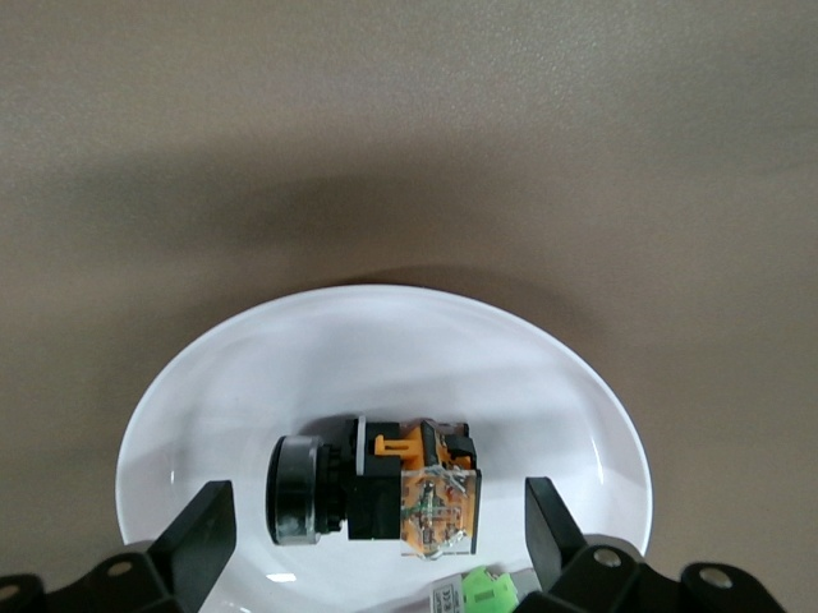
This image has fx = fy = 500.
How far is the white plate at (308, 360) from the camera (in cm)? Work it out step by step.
Physical size: about 17.1 cm
Opposite edges: (120, 451), (640, 446)
Apparent size = sqrt((640 - 120)^2 + (451 - 446)^2) = 520 px
Depth = focal length * physical size / apparent size = 500 * 17.1 / 520 = 16.4 cm
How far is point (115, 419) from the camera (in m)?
0.180
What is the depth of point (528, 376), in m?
0.162
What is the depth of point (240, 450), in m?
0.177
